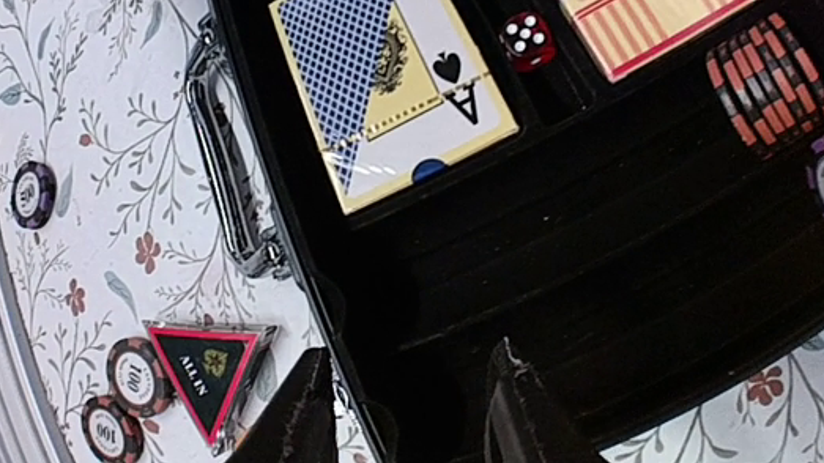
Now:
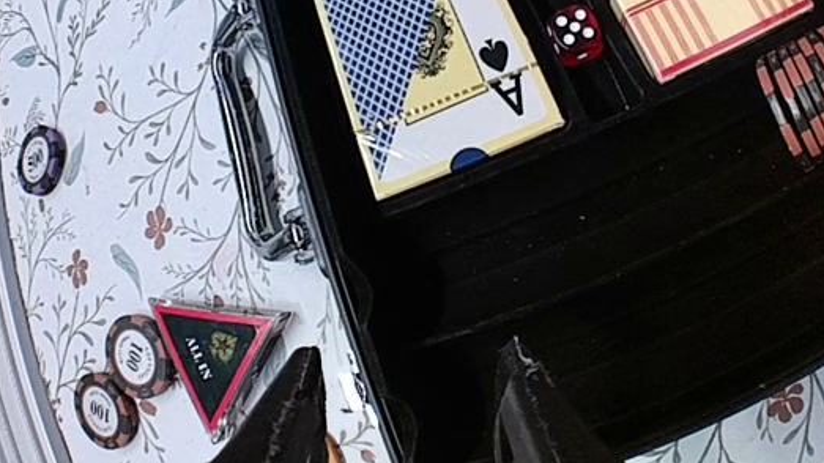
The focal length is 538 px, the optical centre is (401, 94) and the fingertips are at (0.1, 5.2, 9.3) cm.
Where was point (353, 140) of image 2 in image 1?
[319, 159]
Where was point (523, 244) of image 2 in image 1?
[491, 248]
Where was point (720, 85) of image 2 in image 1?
[674, 80]
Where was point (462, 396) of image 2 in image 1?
[441, 396]
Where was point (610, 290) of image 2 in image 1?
[577, 287]
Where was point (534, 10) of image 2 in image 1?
[486, 19]
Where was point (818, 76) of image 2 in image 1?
[769, 65]
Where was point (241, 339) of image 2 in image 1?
[231, 355]
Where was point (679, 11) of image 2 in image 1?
[628, 10]
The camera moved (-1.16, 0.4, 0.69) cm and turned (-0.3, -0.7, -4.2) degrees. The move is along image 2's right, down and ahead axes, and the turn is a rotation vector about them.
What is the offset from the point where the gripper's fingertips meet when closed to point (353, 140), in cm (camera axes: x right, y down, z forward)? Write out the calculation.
Same point in image 1: (319, 159)
Lens distortion: small
Corrected for the turn = (319, 159) rotated by (0.3, 0.7, 4.2) degrees = (321, 150)
Parallax in x = 321 - 353 = -32 px
Pixels from centre = 321 - 401 = -80 px
Depth = (focal length * move right - pixels from centre * move ahead) / parallax = (538 * (-1.16) - (-80) * 0.69) / (-32) = (-624.08 - (-55.2)) / (-32) = -568.88 / (-32) = 17.8 cm
Right of the camera = (x - centre x) * depth / focal length = (353 - 401) * 17.8 / 538 = -1.6 cm
Down from the camera = (y - centre y) * depth / focal length = (140 - 94) * 17.8 / 538 = 1.5 cm
Offset = (right, down, depth) - fingertips = (-1.6, 1.5, 17.8) - (0.1, 5.2, 9.3) = (-1.7, -3.7, 8.5) cm
If I closed now, would that point be between the fingertips? no
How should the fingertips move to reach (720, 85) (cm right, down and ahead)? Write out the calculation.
Same point in image 1: (674, 80)
Lens distortion: too large to triangulate
Depth ≈ 15.3 cm
Right of the camera ≈ 10.3 cm
Down from the camera ≈ -0.3 cm
Offset = (right, down, depth) - fingertips = (10.3, -0.3, 15.3) - (0.1, 5.2, 9.3) = (10.2, -5.5, 6.0) cm
If I closed now, would that point be between the fingertips? no
